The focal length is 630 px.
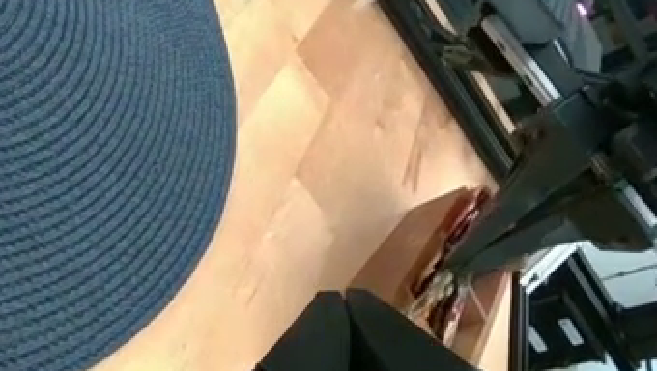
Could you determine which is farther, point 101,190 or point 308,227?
point 308,227

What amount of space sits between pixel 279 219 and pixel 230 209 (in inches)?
1.66

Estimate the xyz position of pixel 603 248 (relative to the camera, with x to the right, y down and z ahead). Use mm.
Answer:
(124, 29, 296)

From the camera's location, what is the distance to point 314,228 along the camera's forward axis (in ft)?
1.304

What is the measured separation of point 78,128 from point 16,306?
8.8 cm

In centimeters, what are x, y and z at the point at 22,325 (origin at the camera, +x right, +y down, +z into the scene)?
(-11.2, 5.1, 21.6)

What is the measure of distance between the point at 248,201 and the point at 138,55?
0.327ft

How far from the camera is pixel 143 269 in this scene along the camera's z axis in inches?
10.77

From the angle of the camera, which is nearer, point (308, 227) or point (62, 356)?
point (62, 356)

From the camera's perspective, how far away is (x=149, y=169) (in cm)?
29.8

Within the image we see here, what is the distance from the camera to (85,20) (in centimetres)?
29.9

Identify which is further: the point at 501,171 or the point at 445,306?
the point at 501,171

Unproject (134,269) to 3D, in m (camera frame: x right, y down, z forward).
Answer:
(-0.086, 0.037, 0.269)

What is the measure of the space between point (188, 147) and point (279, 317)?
0.104 metres

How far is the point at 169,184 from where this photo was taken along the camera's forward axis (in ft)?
1.004

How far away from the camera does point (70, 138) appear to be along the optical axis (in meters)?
0.266

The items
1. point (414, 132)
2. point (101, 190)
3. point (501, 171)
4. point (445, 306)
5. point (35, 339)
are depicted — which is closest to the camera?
point (35, 339)

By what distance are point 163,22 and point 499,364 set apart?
15.85 inches

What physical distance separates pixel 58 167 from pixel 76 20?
8.1 centimetres

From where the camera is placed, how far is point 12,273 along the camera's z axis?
0.725 feet

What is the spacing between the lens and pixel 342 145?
1.537 ft

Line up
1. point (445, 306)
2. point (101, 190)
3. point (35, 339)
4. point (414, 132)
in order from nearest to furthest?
point (35, 339) < point (101, 190) < point (445, 306) < point (414, 132)

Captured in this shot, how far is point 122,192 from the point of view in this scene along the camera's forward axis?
279 millimetres
